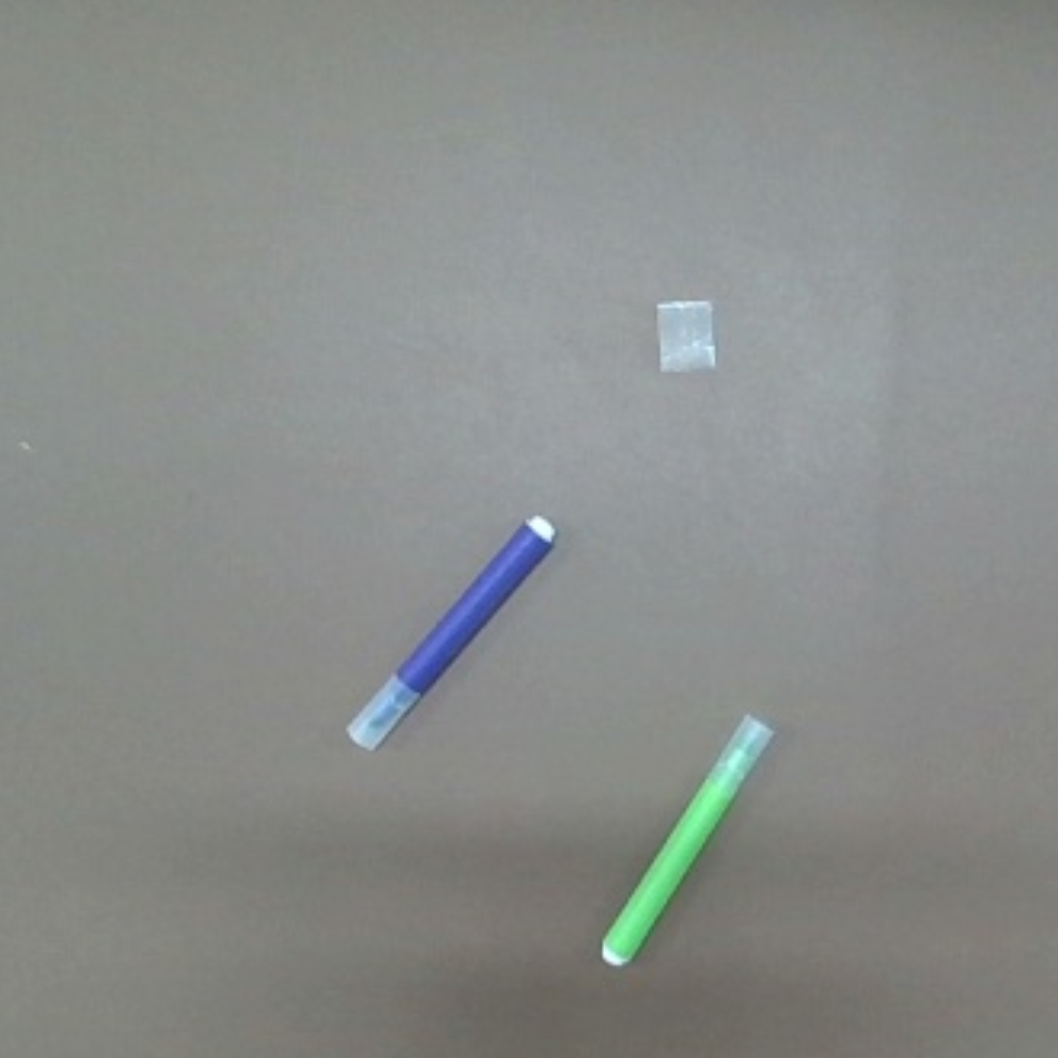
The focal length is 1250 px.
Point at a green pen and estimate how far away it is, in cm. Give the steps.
Pixel: (687, 841)
Edge pixels: (609, 964), (760, 722)
Size in pixels = √((760 - 609)² + (964 - 722)²) = 285 px
Physical size ≈ 13.2 cm
Distance from the camera = focal length × physical size / size in pixels = 1250 × 13.2 / 285 = 57.9 cm
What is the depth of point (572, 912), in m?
0.58
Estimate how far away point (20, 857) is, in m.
0.58
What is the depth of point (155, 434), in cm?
55.6
